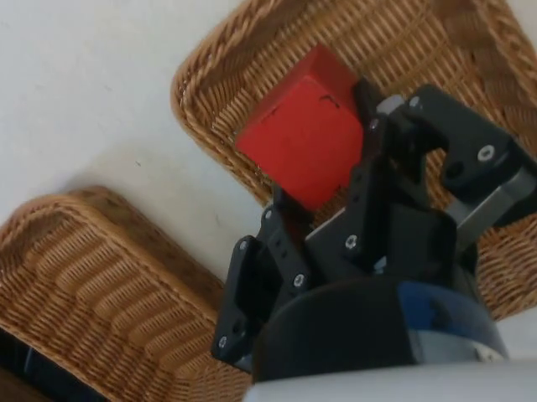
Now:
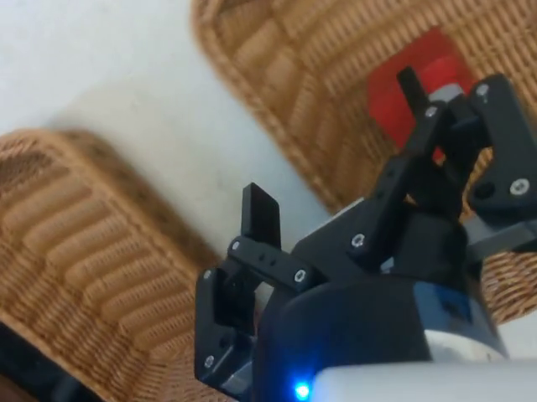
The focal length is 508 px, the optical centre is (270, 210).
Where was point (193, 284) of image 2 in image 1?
[199, 313]
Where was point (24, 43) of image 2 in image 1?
[42, 120]
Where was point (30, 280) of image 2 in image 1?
[64, 316]
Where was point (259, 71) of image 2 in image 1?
[233, 136]
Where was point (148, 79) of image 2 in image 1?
[147, 141]
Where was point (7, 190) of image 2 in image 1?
[39, 240]
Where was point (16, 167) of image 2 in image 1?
[44, 223]
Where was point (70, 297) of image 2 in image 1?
[100, 328]
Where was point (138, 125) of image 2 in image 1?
[143, 178]
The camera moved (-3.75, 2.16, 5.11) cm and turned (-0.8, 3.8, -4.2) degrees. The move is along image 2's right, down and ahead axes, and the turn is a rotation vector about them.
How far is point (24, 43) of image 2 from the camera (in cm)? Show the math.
Match in image 1: (42, 120)
Lens distortion: small
Without the rotation = (42, 120) rotated by (0.8, -3.8, 4.2) degrees = (7, 91)
Disparity in y = 91 - 43 = 48 px
Pixels from centre = 91 - 210 = -119 px
Depth = (focal length * move down - pixels from centre * move ahead) / disparity = (508 * 2.16 - (-119) * 5.11) / 48 = (1097.28 - (-608.09)) / 48 = 1705.37 / 48 = 35.5 cm
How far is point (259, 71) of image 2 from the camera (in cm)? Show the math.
Match in image 1: (233, 136)
Lens distortion: small
Without the rotation = (233, 136) rotated by (0.8, -3.8, 4.2) degrees = (205, 124)
Disparity in x = 205 - 259 = -54 px
Pixels from centre = 205 - 270 = -65 px
Depth = (focal length * move right - pixels from centre * move ahead) / disparity = (508 * (-3.75) - (-65) * 5.11) / (-54) = (-1905 - (-332.15)) / (-54) = -1572.85 / (-54) = 29.1 cm
